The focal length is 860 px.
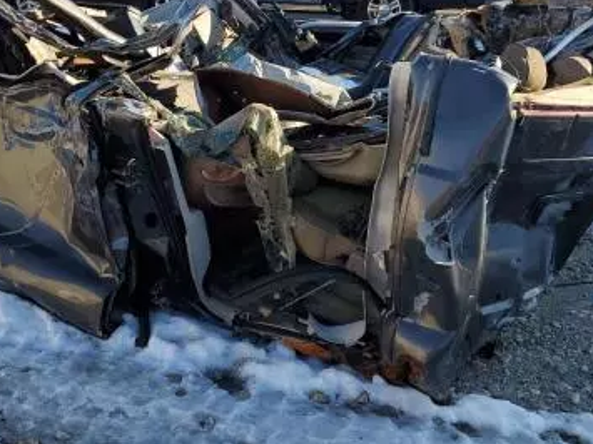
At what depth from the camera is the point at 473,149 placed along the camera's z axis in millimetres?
2547

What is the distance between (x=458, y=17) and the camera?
522 cm

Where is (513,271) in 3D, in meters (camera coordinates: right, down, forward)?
(0.72, 0.16, 2.91)

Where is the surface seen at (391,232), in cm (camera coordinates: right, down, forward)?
(30, 3, 272)

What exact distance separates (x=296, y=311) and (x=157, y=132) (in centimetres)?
83

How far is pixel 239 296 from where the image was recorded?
325 centimetres

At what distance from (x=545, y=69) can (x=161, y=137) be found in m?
1.41

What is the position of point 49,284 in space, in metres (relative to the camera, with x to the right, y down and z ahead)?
(-1.00, 0.25, 3.44)

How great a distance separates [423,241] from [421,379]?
47 cm

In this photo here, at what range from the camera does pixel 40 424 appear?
9.54ft

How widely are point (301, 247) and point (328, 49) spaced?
2.42m

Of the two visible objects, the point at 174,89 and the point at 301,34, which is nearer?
the point at 174,89

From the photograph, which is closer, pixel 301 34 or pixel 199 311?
pixel 199 311

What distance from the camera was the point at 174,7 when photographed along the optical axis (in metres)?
4.67

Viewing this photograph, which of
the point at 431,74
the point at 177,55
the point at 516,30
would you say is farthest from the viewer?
the point at 516,30

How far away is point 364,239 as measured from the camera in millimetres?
3046

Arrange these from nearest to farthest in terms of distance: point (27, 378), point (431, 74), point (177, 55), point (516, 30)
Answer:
1. point (431, 74)
2. point (27, 378)
3. point (177, 55)
4. point (516, 30)

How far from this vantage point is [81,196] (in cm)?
325

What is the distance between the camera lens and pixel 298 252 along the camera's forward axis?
3.19 meters

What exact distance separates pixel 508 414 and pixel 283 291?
2.93 ft

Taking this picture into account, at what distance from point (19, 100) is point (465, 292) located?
6.32 feet

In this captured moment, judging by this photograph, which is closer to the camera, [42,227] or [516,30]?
[42,227]

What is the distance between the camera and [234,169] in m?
3.08
